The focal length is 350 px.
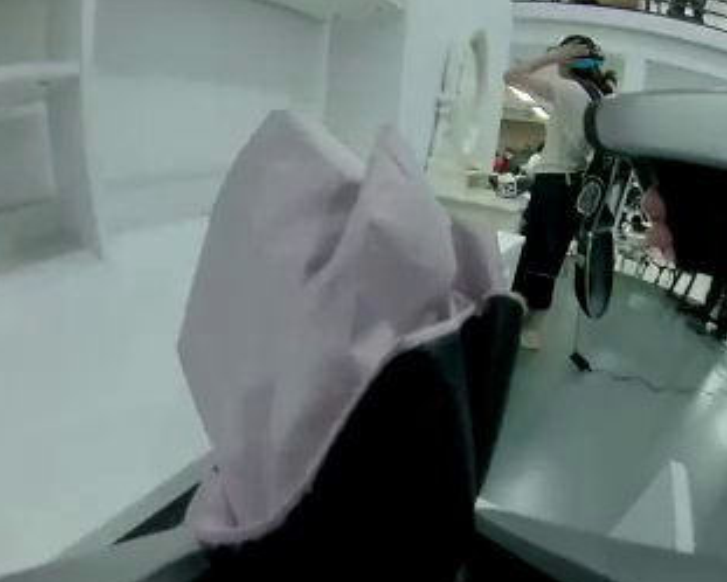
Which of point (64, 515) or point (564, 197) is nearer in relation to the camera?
point (64, 515)

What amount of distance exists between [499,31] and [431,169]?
121.1 centimetres

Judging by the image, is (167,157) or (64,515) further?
(167,157)

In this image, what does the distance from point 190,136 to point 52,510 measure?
73.5cm

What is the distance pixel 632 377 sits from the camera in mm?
1555

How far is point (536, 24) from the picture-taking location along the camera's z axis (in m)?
3.139

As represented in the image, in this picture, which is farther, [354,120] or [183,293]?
[354,120]

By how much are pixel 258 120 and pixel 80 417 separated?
2.623ft

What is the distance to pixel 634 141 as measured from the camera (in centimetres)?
11.4

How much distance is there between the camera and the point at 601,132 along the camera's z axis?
0.126m

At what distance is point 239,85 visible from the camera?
0.736 meters

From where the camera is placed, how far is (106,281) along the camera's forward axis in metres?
0.375

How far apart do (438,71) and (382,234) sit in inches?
66.17

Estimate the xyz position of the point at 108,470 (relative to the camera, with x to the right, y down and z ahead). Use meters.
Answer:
(-0.143, 0.097, 0.155)

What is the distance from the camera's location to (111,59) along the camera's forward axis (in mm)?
497

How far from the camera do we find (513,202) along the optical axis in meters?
1.457

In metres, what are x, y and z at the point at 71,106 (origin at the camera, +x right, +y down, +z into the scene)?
(-0.358, -0.240, 0.345)
